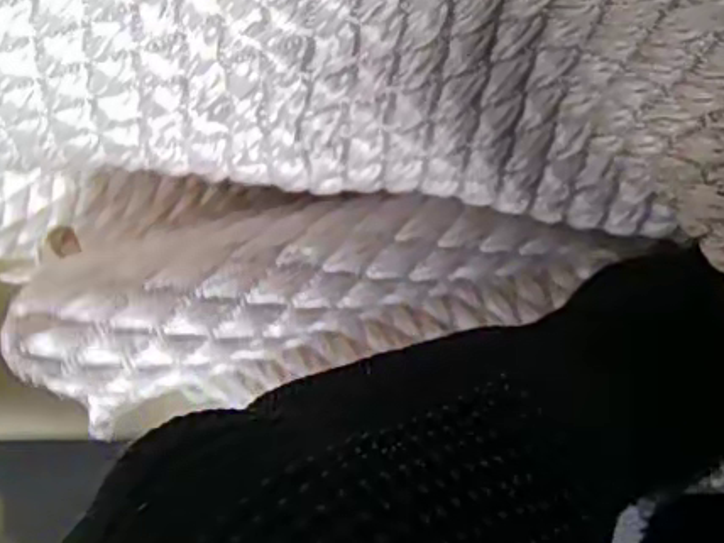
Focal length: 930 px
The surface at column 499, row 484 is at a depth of 2.8 inches.
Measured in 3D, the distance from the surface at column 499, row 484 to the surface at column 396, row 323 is 1.7 inches.
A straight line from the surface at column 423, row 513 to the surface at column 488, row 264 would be 1.8 inches long.
